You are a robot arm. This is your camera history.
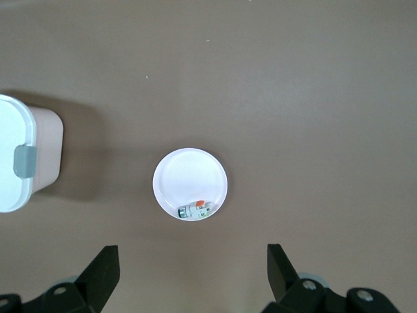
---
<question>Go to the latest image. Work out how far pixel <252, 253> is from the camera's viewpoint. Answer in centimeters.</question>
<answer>It's 65.4cm away.</answer>
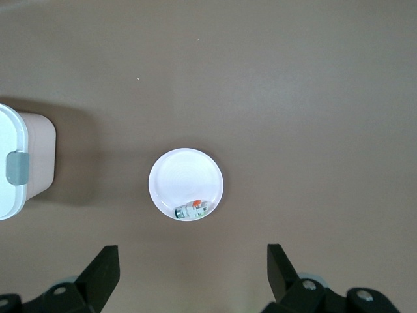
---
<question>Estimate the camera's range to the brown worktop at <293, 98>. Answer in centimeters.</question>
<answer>The depth is 59.2cm.</answer>
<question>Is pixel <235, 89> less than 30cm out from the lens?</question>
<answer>No</answer>
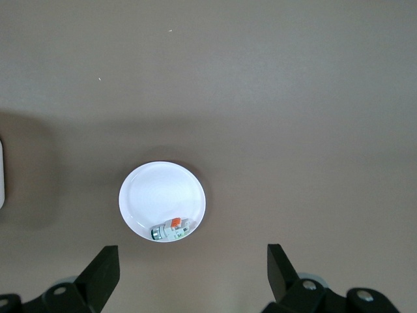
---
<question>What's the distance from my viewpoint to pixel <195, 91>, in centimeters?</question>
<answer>Roughly 50.2cm.</answer>
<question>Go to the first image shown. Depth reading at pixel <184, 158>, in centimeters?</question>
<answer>The depth is 62.3cm.</answer>
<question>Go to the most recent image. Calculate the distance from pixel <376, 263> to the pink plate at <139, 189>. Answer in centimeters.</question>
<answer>Somewhere around 57.7cm.</answer>
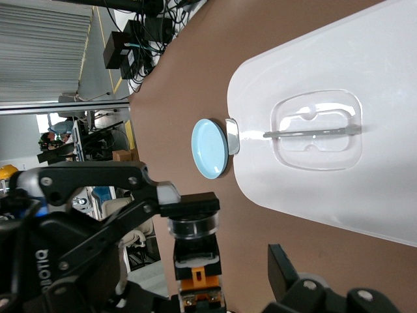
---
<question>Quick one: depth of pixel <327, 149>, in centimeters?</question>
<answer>30.1cm or so.</answer>
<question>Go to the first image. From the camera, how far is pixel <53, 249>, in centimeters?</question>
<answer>About 69.1cm from the camera.</answer>
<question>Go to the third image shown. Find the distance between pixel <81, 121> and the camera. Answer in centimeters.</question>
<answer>Depth: 51.3cm.</answer>
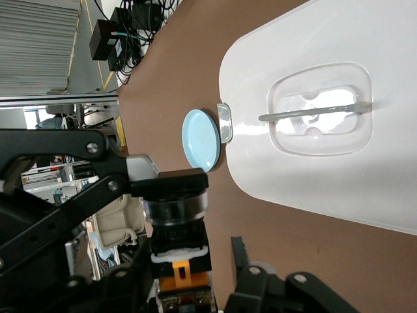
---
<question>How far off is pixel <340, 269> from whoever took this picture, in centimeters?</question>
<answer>44.5cm from the camera.</answer>
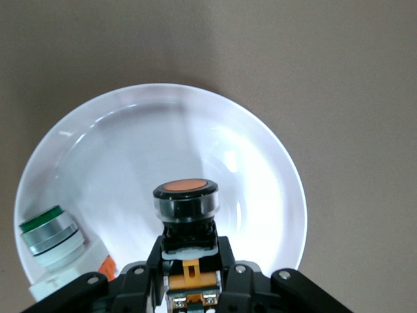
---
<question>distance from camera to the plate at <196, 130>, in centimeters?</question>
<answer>That's 16.5cm.</answer>
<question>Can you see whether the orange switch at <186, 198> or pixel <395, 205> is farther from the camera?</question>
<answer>That's pixel <395, 205>.</answer>
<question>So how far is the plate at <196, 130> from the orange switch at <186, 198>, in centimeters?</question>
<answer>It's about 5.6cm.</answer>
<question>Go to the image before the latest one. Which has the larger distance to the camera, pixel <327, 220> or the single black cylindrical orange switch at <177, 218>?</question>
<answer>Looks like pixel <327, 220>.</answer>
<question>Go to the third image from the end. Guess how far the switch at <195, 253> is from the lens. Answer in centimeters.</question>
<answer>Looks like 14.9cm.</answer>
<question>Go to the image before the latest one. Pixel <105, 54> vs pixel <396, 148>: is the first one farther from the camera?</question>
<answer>Yes</answer>
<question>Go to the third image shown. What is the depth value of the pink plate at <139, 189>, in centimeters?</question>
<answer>The camera is 54.2cm from the pink plate at <139, 189>.</answer>
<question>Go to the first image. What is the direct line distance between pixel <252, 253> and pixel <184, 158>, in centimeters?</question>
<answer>roughly 30.3cm</answer>
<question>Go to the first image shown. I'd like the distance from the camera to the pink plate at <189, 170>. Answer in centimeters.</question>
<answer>Close to 62.8cm.</answer>
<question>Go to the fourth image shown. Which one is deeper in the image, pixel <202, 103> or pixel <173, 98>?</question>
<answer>Pixel <173, 98> sits farther back.</answer>
